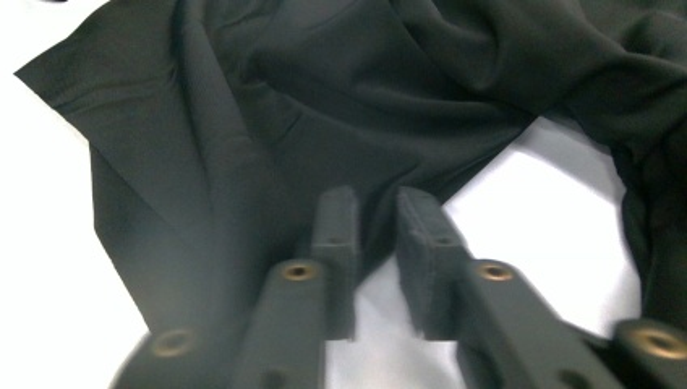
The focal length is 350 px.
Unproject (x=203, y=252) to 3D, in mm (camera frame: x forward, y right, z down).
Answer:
(95, -38, 16)

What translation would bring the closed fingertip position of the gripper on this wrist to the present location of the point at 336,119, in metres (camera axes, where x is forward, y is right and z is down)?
(0.012, -0.011, -0.033)

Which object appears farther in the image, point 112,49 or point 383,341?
point 112,49

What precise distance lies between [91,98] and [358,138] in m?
0.11

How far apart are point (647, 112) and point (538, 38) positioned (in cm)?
3.4

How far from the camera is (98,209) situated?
10.6 centimetres

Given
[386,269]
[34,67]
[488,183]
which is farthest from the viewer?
[34,67]

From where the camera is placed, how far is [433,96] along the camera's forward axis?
125 millimetres

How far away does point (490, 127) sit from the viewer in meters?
0.12

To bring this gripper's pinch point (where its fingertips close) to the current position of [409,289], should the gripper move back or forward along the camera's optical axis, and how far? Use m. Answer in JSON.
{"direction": "back", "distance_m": 0.031}

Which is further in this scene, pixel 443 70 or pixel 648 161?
pixel 443 70

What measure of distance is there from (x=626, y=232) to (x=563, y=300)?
1.18 inches

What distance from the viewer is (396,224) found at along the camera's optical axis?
92 millimetres

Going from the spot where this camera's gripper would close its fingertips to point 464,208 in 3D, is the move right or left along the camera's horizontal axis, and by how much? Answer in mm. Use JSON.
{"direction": "right", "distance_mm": 28}

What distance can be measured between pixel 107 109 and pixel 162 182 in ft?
0.18

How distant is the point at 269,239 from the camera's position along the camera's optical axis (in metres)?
0.10

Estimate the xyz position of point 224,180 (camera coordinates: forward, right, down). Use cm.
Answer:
(10.5, -3.5, -0.4)

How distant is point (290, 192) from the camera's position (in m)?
0.10

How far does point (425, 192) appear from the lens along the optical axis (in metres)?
0.10

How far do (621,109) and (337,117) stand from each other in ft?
0.27

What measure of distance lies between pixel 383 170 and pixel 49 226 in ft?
0.39

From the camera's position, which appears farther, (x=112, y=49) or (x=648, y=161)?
(x=112, y=49)

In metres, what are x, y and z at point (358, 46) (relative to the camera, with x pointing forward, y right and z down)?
(0.128, 0.006, -0.054)

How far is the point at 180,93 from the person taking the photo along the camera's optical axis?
5.70 inches

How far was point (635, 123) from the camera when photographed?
93 millimetres

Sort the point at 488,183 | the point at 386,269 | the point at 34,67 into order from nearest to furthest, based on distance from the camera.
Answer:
the point at 386,269, the point at 488,183, the point at 34,67

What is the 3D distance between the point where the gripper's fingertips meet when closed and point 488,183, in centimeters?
3.9
